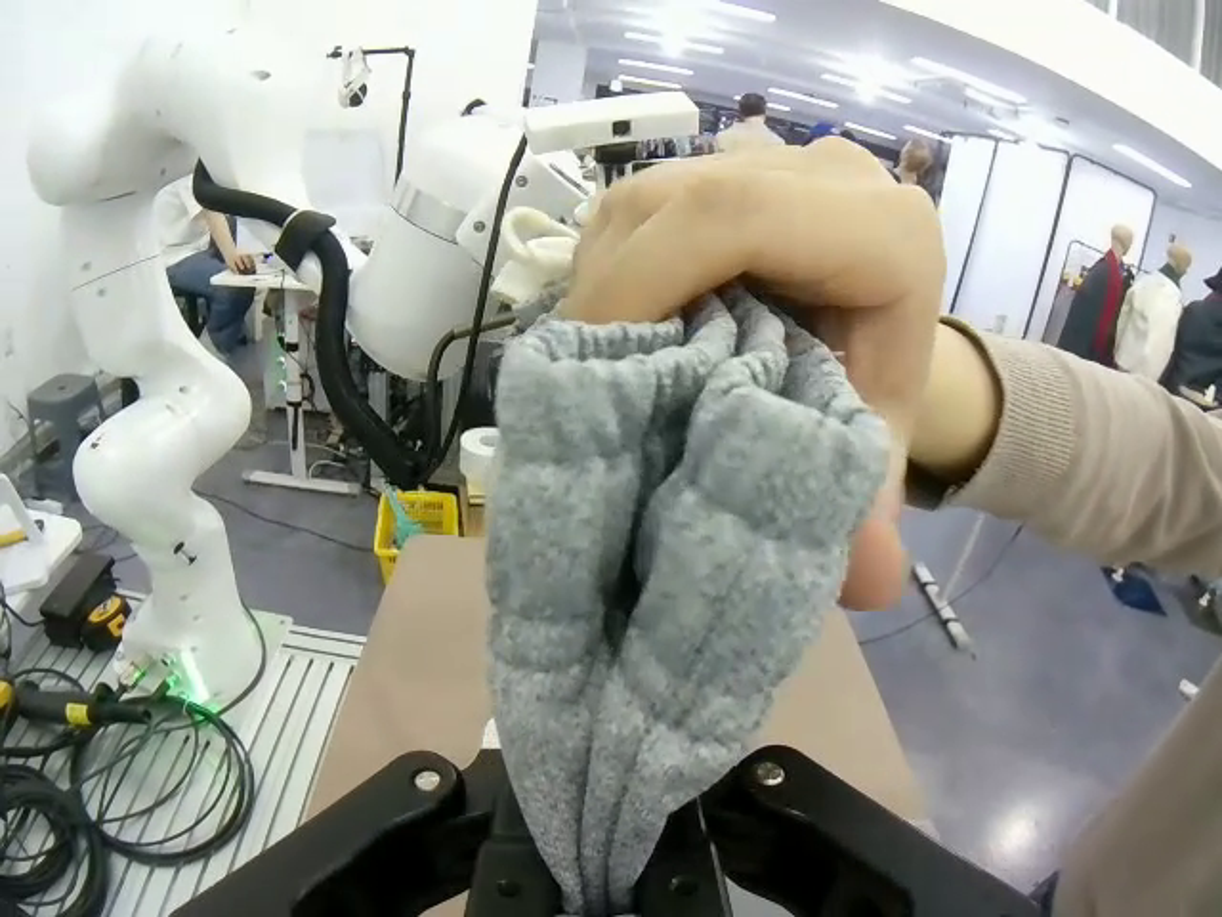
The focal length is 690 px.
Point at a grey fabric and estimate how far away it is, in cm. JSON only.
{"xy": [690, 478], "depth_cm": 7.5}
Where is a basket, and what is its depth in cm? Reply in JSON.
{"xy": [434, 511], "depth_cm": 217.7}
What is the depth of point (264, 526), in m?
2.188
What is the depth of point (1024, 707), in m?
1.923
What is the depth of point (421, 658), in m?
0.714
